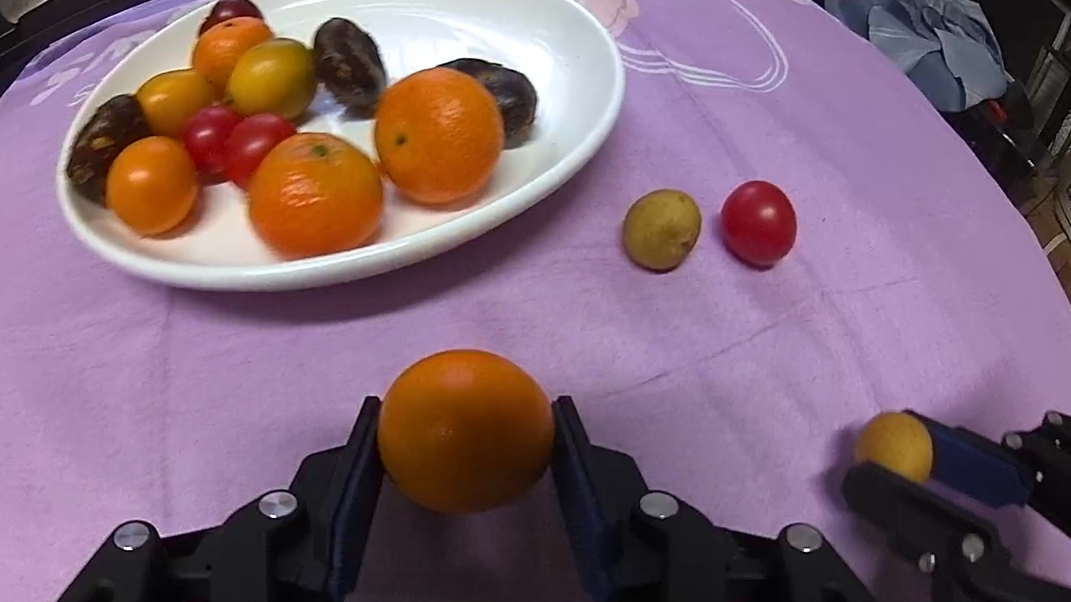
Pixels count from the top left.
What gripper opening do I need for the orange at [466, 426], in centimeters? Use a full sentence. The orange at [466, 426] measures 3.7 centimeters across.
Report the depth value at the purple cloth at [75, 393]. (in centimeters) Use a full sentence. The distance between the lens and the purple cloth at [75, 393] is 13.4 centimeters.
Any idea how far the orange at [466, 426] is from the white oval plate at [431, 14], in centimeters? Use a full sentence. The segment joining the orange at [466, 426] and the white oval plate at [431, 14] has a length of 24.7 centimeters.
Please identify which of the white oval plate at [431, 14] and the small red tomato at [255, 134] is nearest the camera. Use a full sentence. The nearer to the camera, of the white oval plate at [431, 14] and the small red tomato at [255, 134], is the small red tomato.
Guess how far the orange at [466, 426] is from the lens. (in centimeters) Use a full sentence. Seen from the camera, the orange at [466, 426] lies at a depth of 9.4 centimeters.
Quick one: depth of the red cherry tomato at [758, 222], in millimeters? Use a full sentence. The red cherry tomato at [758, 222] appears at a camera distance of 154 millimeters.
